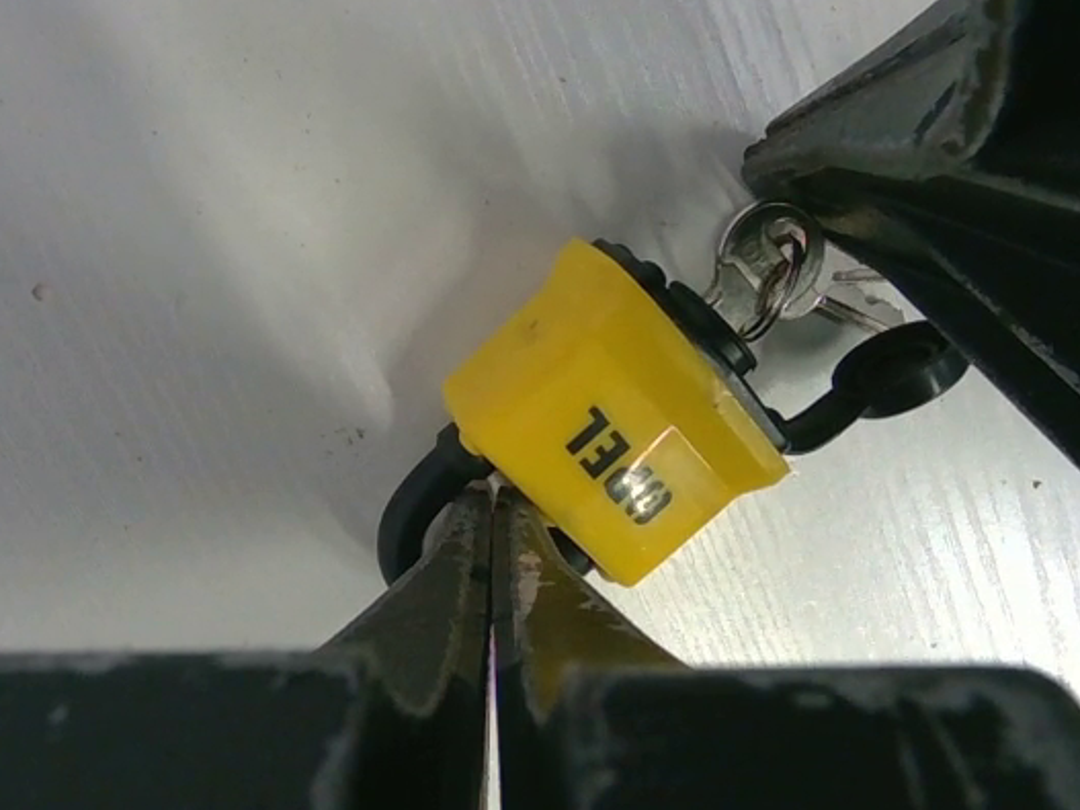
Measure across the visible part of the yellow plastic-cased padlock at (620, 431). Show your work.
True span ≈ 4.2 cm
Endpoints: (508, 320), (710, 519)
Span in pixels = √((710 - 508)² + (519 - 320)²) = 284 px
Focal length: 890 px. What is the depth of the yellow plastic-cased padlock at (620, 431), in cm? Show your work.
Depth = focal length · true span / span in pixels = 890 · 4.2 / 284 = 13.2 cm
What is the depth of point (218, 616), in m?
0.15
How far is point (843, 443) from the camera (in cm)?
17.0
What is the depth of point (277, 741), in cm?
3.2
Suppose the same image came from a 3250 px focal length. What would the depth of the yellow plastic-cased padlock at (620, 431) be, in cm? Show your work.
Depth = focal length · true span / span in pixels = 3250 · 4.2 / 284 = 48.1 cm
